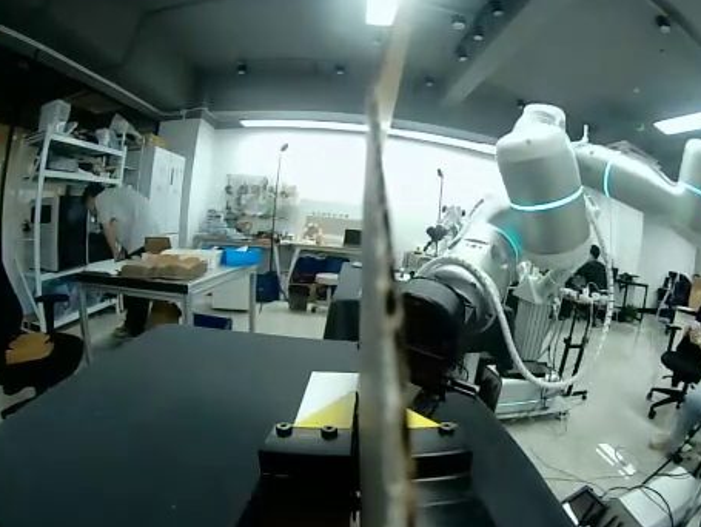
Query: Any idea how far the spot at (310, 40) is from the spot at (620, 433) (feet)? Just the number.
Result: 15.5
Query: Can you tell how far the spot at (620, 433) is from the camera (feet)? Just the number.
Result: 4.1
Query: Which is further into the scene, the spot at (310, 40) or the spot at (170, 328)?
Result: spot at (310, 40)
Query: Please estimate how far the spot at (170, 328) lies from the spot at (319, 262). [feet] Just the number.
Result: 11.2
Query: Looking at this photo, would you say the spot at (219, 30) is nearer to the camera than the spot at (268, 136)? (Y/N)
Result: Y
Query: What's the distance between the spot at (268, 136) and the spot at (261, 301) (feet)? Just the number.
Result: 8.1
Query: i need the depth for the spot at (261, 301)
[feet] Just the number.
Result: 12.8
